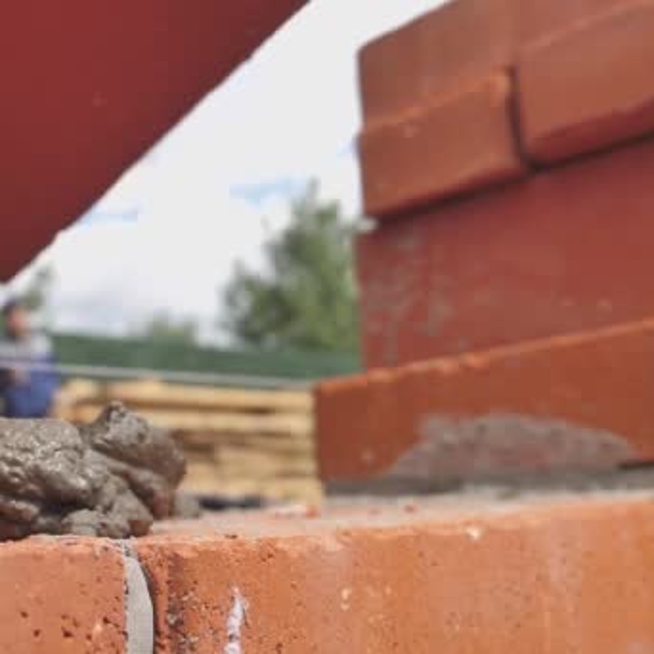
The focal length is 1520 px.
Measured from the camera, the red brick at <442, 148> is 93.9 cm away.
